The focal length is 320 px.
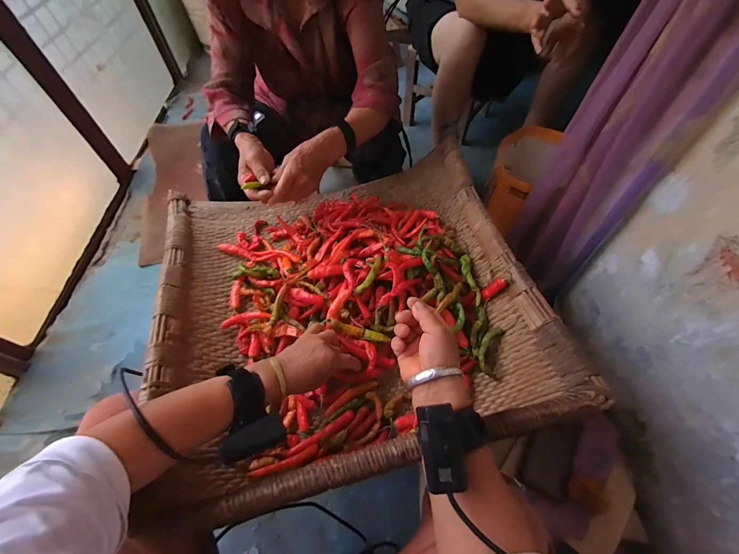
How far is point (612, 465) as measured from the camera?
0.562 meters

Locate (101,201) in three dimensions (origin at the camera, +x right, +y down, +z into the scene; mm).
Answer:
(-996, -283, 1185)

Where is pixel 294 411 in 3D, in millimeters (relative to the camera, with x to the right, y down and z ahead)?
(-115, 207, 490)

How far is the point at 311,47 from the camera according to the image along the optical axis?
698mm

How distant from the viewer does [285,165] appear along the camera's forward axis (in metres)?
0.576

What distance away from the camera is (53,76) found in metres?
1.049

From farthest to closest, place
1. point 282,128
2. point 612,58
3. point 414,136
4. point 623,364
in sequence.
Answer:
point 414,136
point 282,128
point 623,364
point 612,58

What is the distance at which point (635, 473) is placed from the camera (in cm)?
56.2

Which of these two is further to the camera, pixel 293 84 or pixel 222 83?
pixel 293 84

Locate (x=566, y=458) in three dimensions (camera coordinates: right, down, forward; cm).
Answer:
(36.0, 33.1, 58.0)

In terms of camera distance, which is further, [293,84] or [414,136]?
[414,136]

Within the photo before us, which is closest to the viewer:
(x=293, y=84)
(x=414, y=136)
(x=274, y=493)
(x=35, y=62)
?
(x=274, y=493)

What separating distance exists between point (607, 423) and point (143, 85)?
2.110 meters

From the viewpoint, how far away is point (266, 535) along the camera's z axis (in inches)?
26.18

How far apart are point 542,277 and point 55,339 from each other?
52.67 inches

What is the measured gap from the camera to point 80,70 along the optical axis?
1166 millimetres

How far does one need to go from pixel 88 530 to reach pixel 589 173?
0.770 meters

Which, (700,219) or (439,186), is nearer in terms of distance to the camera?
(700,219)

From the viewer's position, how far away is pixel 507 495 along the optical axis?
11.80 inches

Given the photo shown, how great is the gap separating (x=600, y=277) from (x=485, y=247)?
0.843 ft

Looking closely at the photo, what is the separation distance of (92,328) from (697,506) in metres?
1.387

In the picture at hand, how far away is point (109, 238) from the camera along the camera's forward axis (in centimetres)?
114.5

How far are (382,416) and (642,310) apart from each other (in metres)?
0.478
